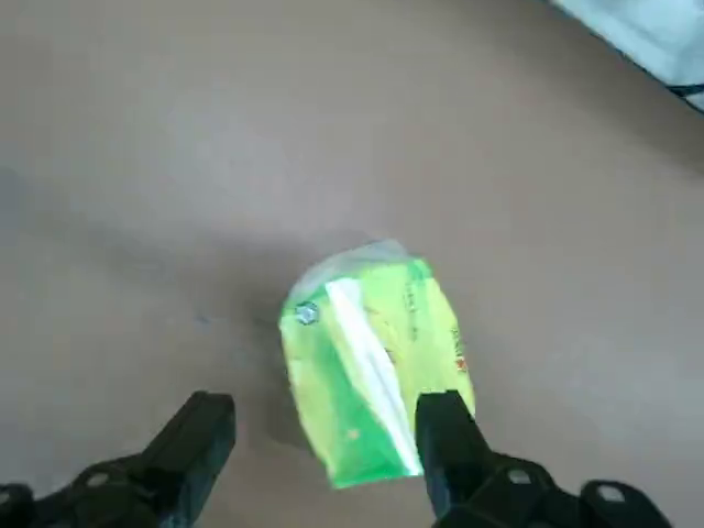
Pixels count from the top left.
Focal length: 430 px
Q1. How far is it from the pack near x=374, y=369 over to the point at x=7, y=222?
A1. 24.6 cm.

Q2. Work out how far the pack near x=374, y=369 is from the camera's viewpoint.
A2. 24.8 cm.

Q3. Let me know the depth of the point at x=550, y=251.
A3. 32.0 cm.

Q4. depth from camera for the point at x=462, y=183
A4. 30.6 cm.

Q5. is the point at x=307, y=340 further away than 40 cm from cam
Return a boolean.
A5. False

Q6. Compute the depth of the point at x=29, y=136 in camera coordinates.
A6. 26.3 cm.

